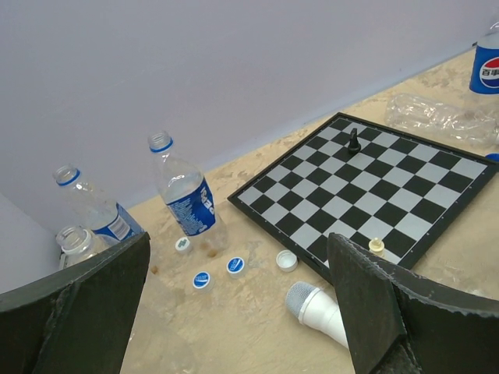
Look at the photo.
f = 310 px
Where is the bottle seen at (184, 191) located with respect to the camera? Answer as x, y, z in cm, with axes x right, y down, z forward. (-9.7, 0.3, 42.2)
